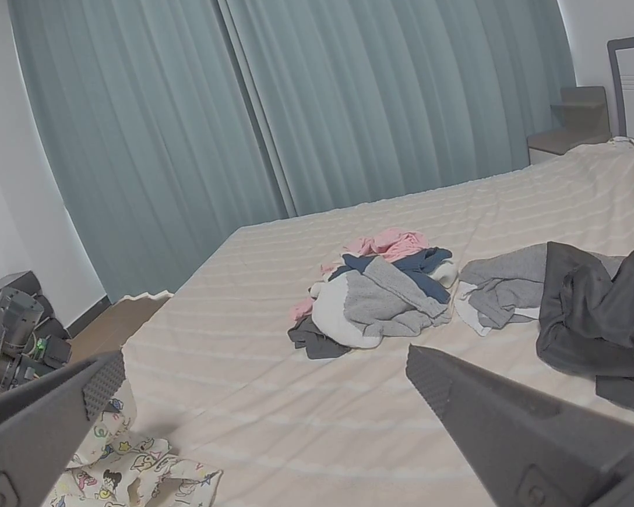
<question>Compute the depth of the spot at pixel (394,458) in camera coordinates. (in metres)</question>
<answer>0.38 m</answer>
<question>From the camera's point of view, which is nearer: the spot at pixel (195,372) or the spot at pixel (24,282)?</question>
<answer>the spot at pixel (195,372)</answer>
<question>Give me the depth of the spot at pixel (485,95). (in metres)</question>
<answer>1.32 m</answer>
